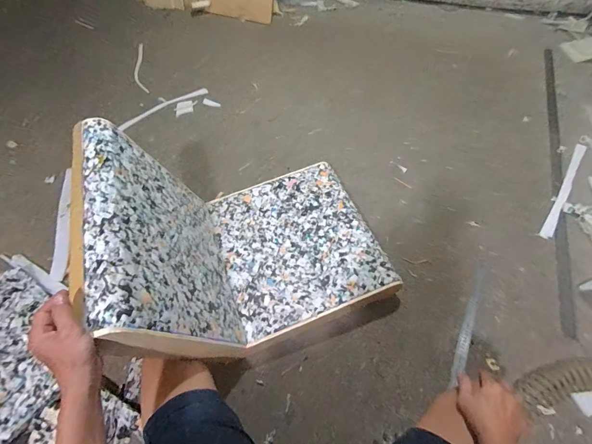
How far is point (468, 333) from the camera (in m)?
0.89
